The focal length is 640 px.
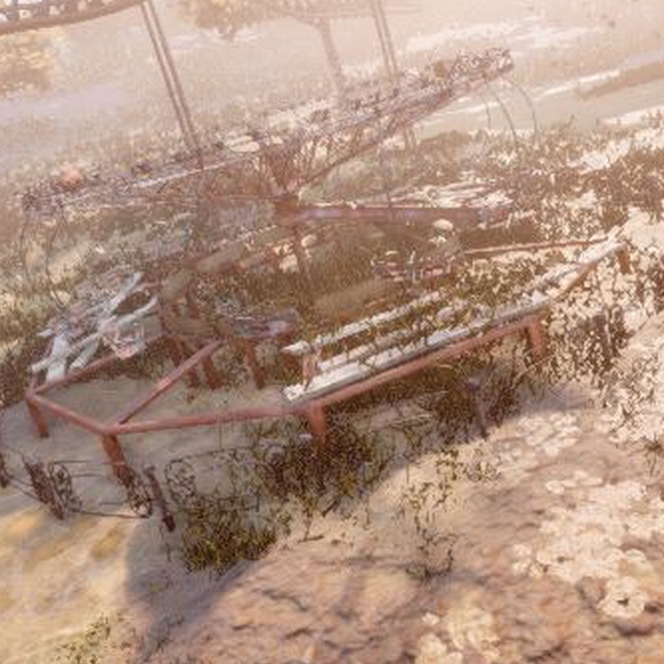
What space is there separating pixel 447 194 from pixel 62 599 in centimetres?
1265

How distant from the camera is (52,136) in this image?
4834cm

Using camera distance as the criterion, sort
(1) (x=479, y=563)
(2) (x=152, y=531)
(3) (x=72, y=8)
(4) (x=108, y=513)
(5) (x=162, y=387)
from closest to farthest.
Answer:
1. (1) (x=479, y=563)
2. (2) (x=152, y=531)
3. (4) (x=108, y=513)
4. (5) (x=162, y=387)
5. (3) (x=72, y=8)

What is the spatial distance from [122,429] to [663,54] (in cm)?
3449

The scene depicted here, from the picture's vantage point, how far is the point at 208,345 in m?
11.1

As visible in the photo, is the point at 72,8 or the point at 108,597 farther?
the point at 72,8

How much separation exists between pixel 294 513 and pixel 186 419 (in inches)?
84.5

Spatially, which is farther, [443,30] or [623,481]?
[443,30]

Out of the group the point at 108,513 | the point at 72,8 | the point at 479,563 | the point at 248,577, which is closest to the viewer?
the point at 479,563

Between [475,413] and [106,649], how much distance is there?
14.6ft

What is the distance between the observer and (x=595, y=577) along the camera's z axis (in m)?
5.58

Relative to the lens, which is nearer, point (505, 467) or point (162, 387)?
point (505, 467)

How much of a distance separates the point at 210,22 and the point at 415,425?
29815 mm

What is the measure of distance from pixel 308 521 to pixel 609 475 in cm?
311

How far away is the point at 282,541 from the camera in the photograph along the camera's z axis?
7088 mm

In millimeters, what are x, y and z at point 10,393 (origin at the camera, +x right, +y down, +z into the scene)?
(-6743, 1201, 13433)

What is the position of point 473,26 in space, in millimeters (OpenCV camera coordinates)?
(12898, -28048, 55330)

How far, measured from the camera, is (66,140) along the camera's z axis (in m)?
45.4

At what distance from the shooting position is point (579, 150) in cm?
1948

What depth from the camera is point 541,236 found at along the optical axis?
1355 centimetres

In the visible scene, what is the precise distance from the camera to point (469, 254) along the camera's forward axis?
11853mm

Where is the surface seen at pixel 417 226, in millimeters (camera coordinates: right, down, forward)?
(2073, -2677, 15480)

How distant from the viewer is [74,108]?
182 feet
